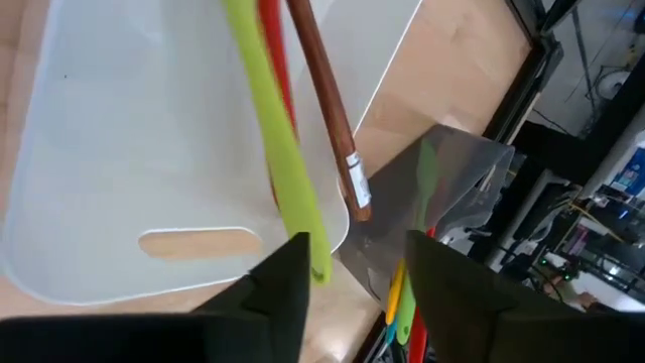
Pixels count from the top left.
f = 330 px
**Question:** what's the real distance point (481, 329) to the green utensil at (277, 132)
In cm, please.
**Answer:** 10.0

**Question:** If I'm looking through this camera, how far away is the brown-handled utensil at (328, 96)? In cm, please.
**Answer:** 15.2

**Question:** Depth to point (481, 329), please. In cm, please.
**Answer:** 6.2

**Question:** Say the depth of the green utensil at (277, 132). In cm, please.
**Answer:** 13.4

**Question:** Depth to point (502, 176), please. In cm, please.
**Answer:** 37.5

**Question:** farther from camera: point (144, 37) than point (533, 14)? Answer yes or no.
**Answer:** No

**Question:** is point (122, 306) nearer to camera compared to point (469, 280)
Answer yes or no.
**Answer:** No

